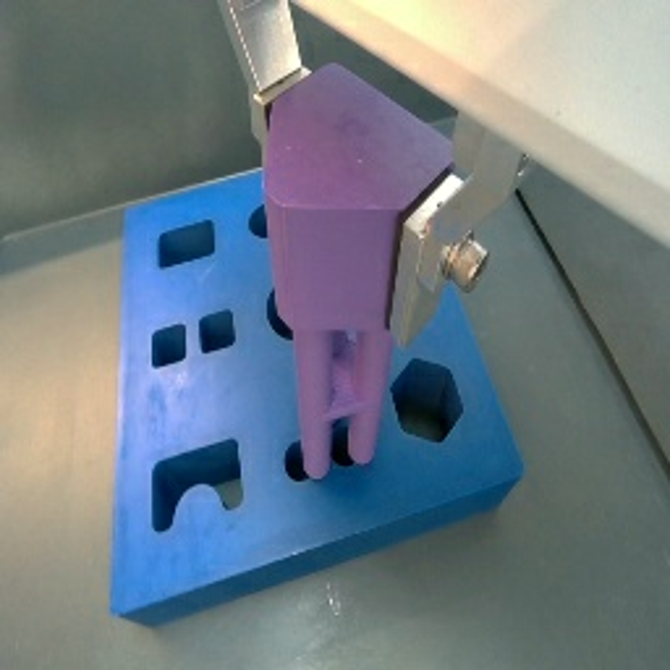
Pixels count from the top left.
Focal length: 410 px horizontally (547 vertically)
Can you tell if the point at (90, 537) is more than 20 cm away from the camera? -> Yes.
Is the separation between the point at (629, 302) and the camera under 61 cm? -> Yes.
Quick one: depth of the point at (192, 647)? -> Somewhere near 24.2 cm.
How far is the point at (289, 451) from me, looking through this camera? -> Around 24.1 cm.
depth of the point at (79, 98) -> 34.2 cm or so.
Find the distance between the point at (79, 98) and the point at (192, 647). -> Around 33.4 cm.
